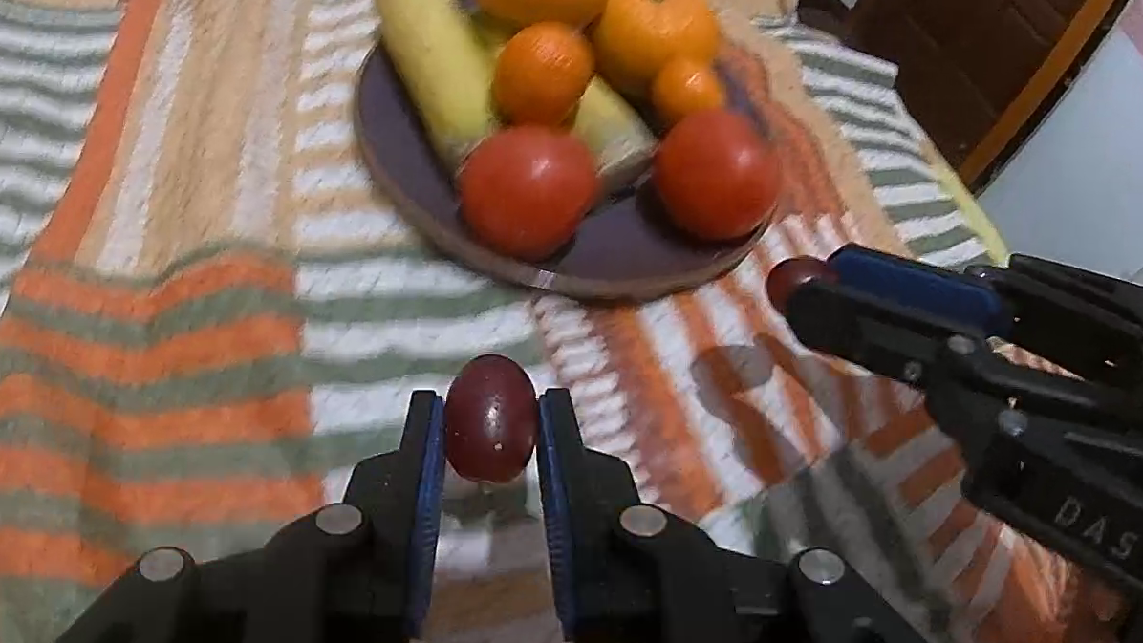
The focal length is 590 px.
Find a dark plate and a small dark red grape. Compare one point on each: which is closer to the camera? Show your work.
Dark plate: at (628, 252), depth ≈ 22.0 cm
Small dark red grape: at (490, 403), depth ≈ 11.6 cm
Comparison: 11.6 < 22.0
Closer to the camera: small dark red grape
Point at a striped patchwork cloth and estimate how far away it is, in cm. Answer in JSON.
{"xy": [87, 291], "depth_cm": 17.3}
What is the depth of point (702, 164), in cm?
20.1
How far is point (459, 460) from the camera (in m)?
0.115
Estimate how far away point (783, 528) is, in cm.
15.9
